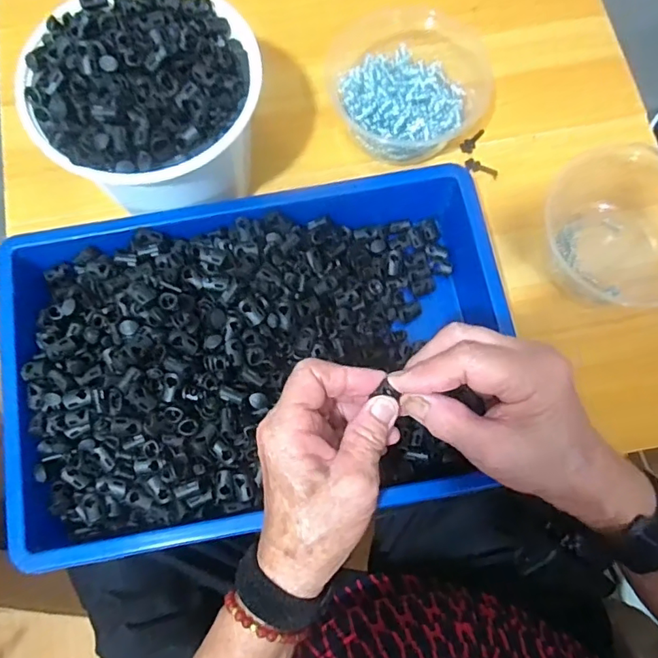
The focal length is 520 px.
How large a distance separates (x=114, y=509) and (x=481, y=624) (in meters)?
0.284

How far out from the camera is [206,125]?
380mm

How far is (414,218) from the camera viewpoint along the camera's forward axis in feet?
1.527

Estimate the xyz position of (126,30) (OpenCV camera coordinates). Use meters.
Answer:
(-0.143, -0.206, 0.389)

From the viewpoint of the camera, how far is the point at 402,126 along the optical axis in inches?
18.71

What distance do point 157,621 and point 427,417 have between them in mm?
311

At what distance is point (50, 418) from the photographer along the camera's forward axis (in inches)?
14.09

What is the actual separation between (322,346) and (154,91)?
21.0 cm

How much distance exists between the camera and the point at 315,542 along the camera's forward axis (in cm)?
26.5

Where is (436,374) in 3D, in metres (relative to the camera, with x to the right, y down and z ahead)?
(0.061, 0.027, 0.290)

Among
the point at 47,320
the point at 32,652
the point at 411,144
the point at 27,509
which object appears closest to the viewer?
the point at 27,509

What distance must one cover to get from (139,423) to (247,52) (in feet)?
0.900

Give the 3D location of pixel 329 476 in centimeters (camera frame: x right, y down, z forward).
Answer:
(0.0, 8.3, 27.8)

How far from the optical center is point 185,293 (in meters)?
0.387

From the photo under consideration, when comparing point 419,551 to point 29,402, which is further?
point 419,551

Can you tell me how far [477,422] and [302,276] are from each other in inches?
7.13

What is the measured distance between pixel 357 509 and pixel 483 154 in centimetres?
37.0

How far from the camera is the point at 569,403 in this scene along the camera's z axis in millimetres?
273

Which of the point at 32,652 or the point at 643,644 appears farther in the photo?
the point at 32,652

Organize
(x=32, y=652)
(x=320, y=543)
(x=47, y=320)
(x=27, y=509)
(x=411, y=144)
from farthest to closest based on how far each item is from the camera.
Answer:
1. (x=32, y=652)
2. (x=411, y=144)
3. (x=47, y=320)
4. (x=27, y=509)
5. (x=320, y=543)

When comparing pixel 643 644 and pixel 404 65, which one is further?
pixel 404 65

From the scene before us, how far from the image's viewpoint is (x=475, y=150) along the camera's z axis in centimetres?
50.2

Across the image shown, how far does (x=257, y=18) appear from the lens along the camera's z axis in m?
0.646
